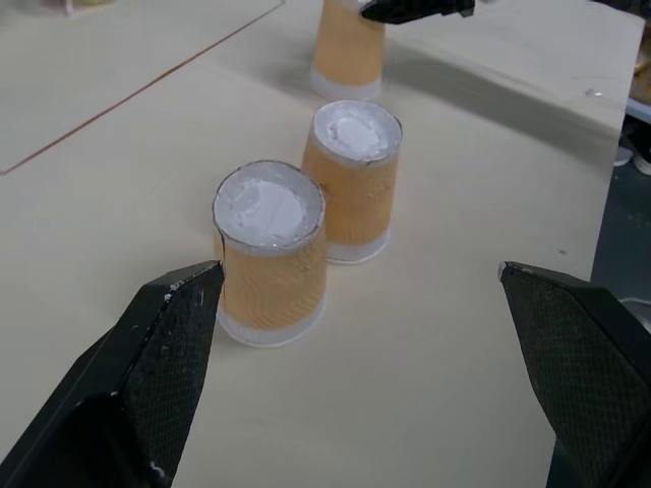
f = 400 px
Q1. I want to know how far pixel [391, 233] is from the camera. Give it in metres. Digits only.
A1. 0.28

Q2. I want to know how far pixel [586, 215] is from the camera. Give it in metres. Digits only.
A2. 0.32

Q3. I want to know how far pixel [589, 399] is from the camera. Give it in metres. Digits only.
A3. 0.07

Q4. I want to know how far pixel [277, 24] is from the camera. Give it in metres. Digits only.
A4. 0.42

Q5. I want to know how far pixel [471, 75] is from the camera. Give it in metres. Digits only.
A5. 0.41

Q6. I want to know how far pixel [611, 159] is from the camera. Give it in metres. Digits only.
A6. 0.36

